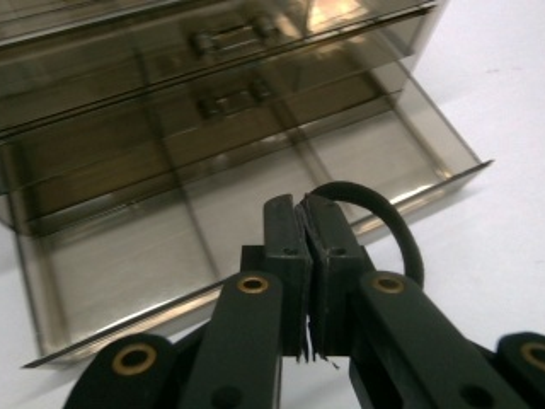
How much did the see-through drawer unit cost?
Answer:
I can't tell the price of the drawer unit from the photo.
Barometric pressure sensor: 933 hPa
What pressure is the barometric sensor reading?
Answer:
The barometric sensor reads 933 hPa.
Could you estimate how far pixel (356,304) is from the camera? Tell me briefly.
Answer:
The distance from the camera to pixel (356,304) is 0.072 meters.
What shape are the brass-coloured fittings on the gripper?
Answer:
Round, like rings
When you look at this picture and think about how far things are from the camera, which would you say is nearer, the drawer cabinet at pixel (157,94) or the pulled-out drawer at pixel (240,224)? Answer in a sentence.
Answer:
In this photo, of the drawer cabinet at pixel (157,94) and the pulled-out drawer at pixel (240,224), the one closer to the camera is the drawer cabinet.
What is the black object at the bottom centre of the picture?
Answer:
It is the robot's gripper.
Distance of pixel (532,251) from camera < 0.099 meters?
Answer:
no
